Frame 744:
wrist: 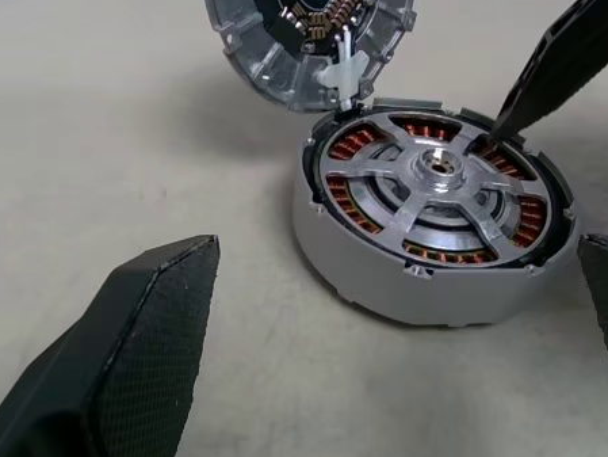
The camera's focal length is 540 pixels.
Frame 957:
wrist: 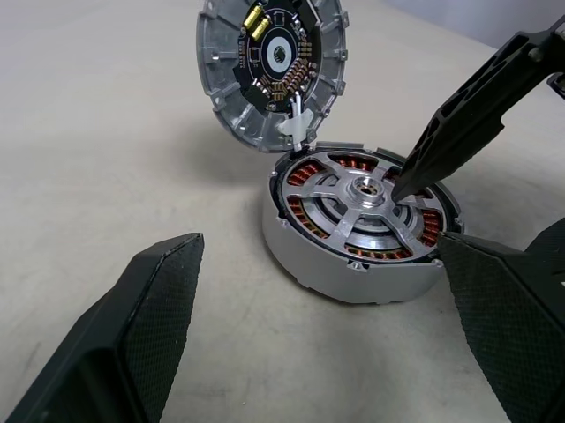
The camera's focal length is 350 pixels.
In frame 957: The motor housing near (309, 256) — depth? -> 11 cm.
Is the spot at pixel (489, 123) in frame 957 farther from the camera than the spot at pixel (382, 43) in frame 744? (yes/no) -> No.
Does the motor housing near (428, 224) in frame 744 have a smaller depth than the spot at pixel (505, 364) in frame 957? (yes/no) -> No.
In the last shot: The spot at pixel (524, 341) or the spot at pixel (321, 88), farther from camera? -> The spot at pixel (321, 88).
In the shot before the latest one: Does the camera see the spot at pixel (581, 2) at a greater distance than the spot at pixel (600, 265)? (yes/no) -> Yes.
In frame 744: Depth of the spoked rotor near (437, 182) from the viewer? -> 13 cm.
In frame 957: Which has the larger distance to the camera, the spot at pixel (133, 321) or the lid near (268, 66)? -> The lid near (268, 66).
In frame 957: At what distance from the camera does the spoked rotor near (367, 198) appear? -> 12 cm.
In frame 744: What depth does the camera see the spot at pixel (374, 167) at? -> 13 cm.
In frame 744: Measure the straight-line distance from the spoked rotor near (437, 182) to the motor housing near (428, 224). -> 1 cm.
